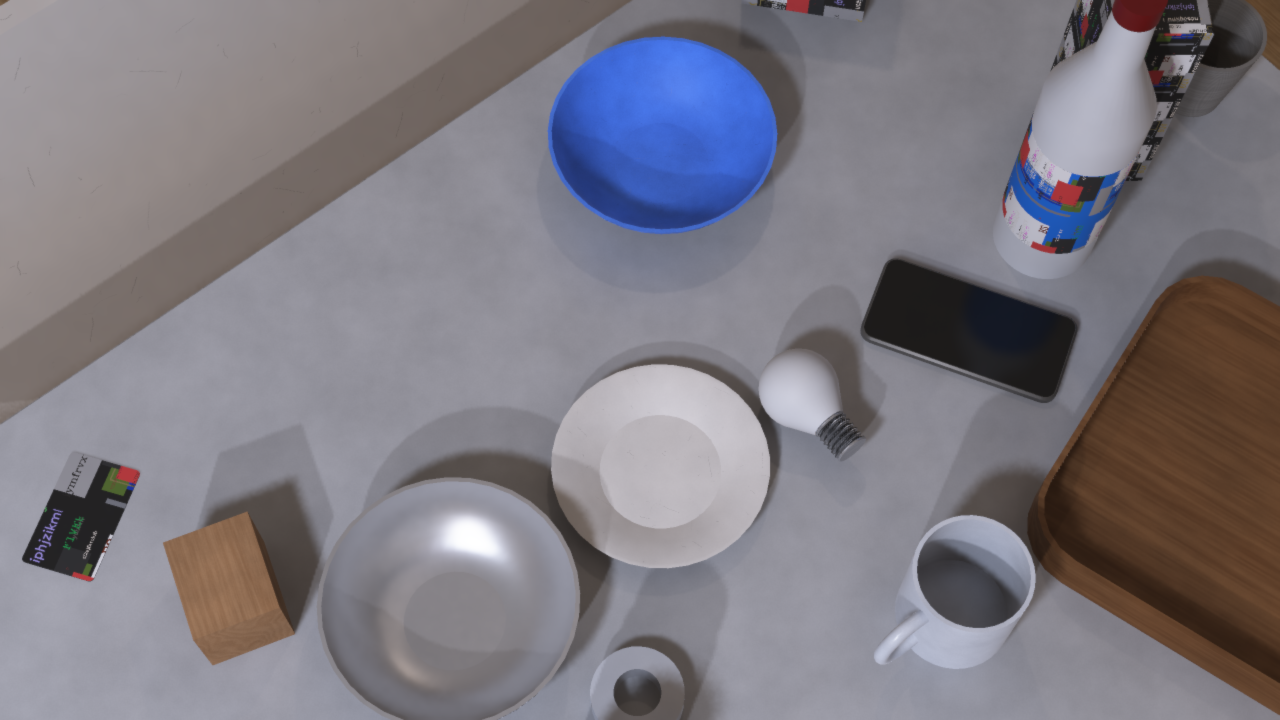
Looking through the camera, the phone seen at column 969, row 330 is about 134 cm away.
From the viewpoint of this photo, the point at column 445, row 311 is 136 cm away.
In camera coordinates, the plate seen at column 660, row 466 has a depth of 130 cm.
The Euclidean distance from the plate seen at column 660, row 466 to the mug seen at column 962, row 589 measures 23 cm.
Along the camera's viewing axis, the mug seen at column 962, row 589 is 126 cm out.
